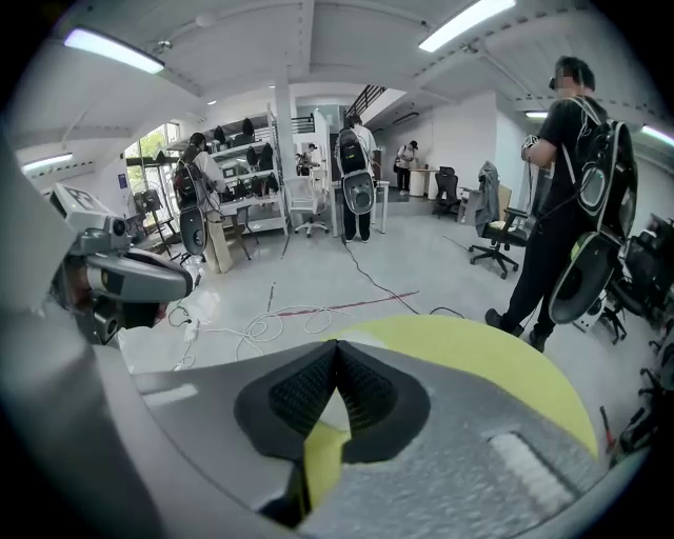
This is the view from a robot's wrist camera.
The point at 451,274 sits 1.35 m from the camera.
Comparing how far the point at 375,323 and the point at 417,260 are from the camera, the nearer is the point at 375,323.
The segment joining the point at 375,323 and the point at 451,274 has a length of 1.53 m.
Measured from the camera, the point at 299,138 is 5.51 m away.
Behind the point at 246,285, at a greater camera distance, sits the point at 415,241, by 0.66 m.
The point at 315,216 has a depth from the camera of 2.69 m.
